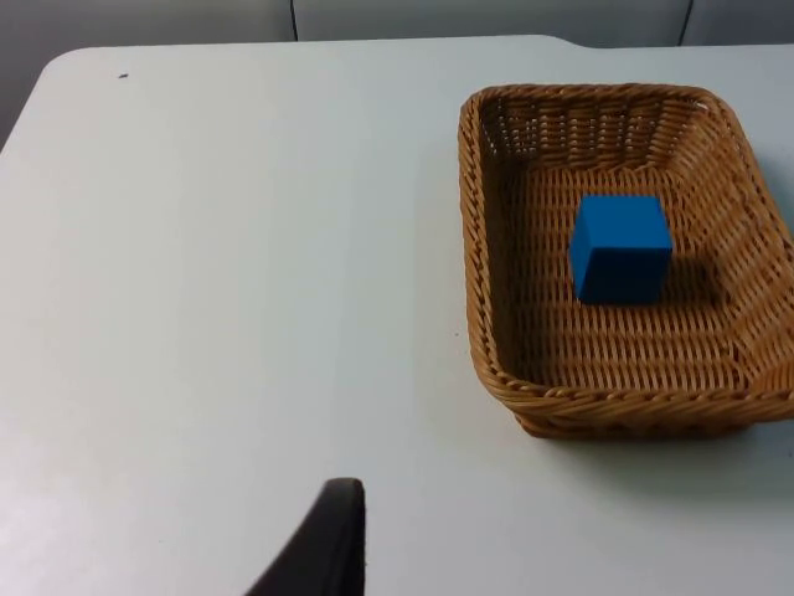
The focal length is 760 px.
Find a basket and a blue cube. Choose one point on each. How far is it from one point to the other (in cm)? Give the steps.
Basket: pixel (699, 363), depth: about 47.2 cm
Blue cube: pixel (622, 245), depth: about 46.7 cm
Offset in the image plane: about 8.7 cm
Depth offset = 47.2 - 46.7 = 0.5 cm
Total distance = sqrt(offset in the image plane^2 + depth offset^2) = sqrt(8.7^2 + 0.5^2) = 8.7 cm
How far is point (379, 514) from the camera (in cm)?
42.3
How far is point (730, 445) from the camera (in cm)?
44.7
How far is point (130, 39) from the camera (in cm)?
81.6
